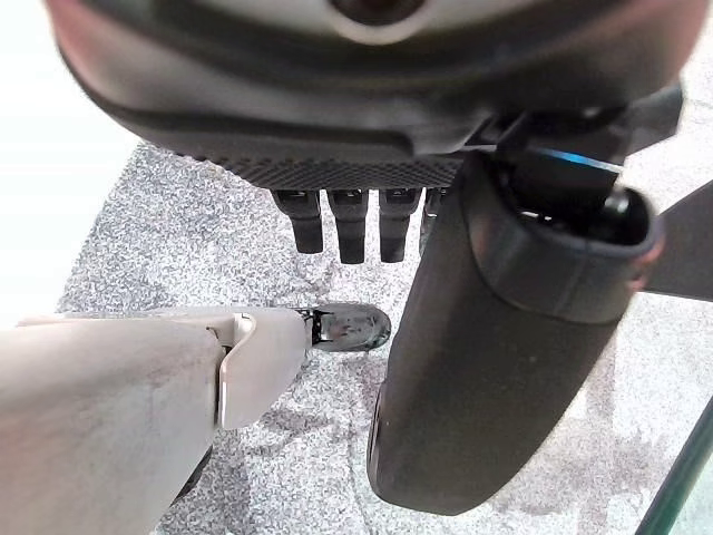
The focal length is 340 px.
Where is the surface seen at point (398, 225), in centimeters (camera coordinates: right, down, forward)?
(1.4, -2.9, 17.5)

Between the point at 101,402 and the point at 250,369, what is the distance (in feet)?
0.348

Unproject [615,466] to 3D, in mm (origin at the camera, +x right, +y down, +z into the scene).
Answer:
(371, 280, 516)

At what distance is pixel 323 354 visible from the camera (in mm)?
503

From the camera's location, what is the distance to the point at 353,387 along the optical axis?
49.9 cm

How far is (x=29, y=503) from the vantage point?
69mm

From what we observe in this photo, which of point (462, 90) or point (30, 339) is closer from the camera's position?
point (462, 90)

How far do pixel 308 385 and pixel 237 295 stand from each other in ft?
0.545

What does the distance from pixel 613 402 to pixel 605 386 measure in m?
0.028

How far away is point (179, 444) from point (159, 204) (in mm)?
476

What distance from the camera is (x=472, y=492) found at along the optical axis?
8.2 centimetres

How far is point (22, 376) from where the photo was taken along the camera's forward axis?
0.255 ft

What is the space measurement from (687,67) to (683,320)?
19.84 inches

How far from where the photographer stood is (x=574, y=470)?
50.8 cm

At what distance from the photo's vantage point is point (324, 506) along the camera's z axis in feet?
1.554

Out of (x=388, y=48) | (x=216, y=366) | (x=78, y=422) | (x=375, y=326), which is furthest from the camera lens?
(x=375, y=326)

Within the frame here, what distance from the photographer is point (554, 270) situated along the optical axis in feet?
0.161

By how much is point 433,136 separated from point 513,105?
0.50 inches

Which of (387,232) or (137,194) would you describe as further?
(137,194)

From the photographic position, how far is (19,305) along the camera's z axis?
18.64 inches

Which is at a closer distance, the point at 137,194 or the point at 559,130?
the point at 559,130

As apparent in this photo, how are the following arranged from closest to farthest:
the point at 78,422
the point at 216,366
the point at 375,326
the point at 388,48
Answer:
the point at 388,48
the point at 78,422
the point at 216,366
the point at 375,326

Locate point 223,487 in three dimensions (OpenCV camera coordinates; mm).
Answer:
(-207, 285, 474)
